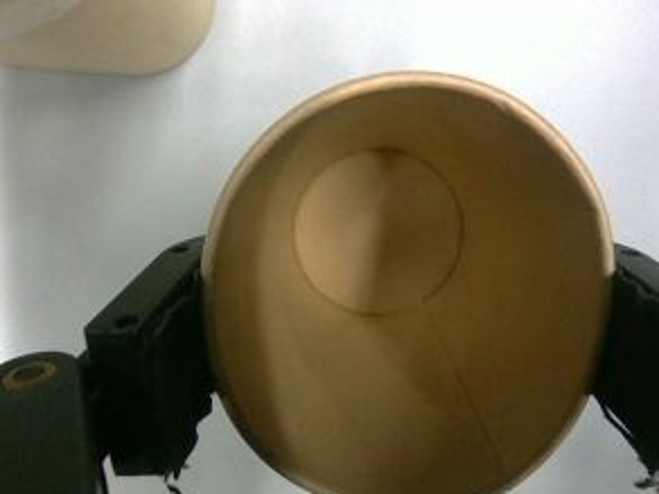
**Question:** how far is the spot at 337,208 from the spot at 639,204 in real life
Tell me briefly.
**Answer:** They're about 0.115 metres apart.

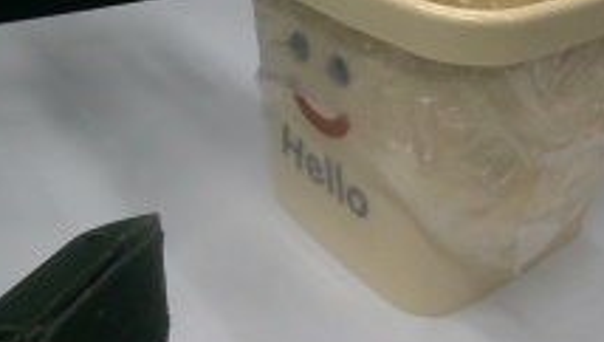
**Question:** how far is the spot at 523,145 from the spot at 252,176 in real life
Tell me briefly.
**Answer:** They're about 0.191 metres apart.

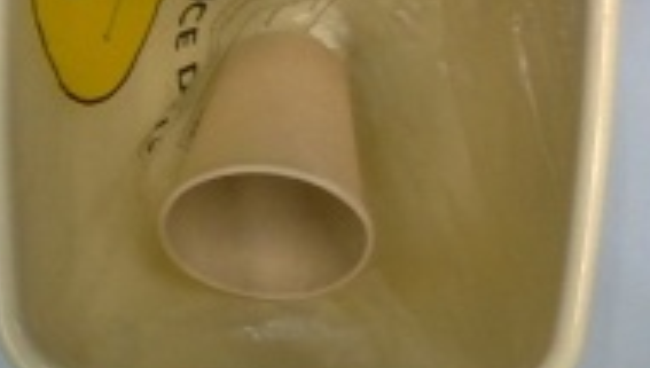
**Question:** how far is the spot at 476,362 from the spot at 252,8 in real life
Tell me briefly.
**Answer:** They're about 0.158 metres apart.

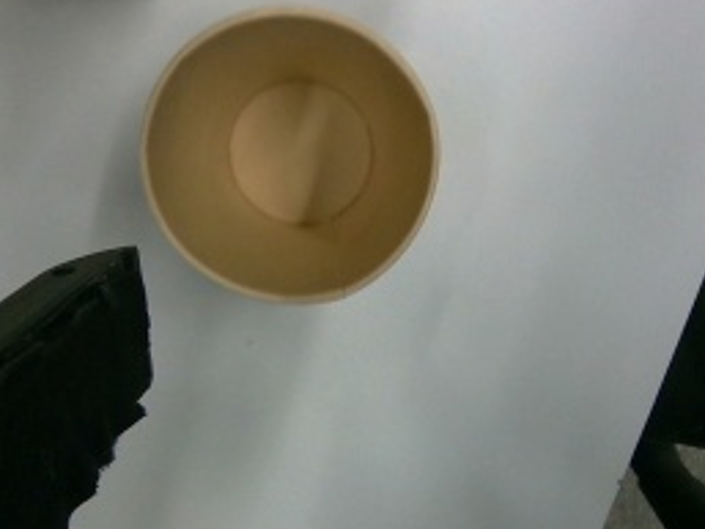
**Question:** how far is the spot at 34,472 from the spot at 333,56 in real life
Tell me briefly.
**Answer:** They're about 0.137 metres apart.

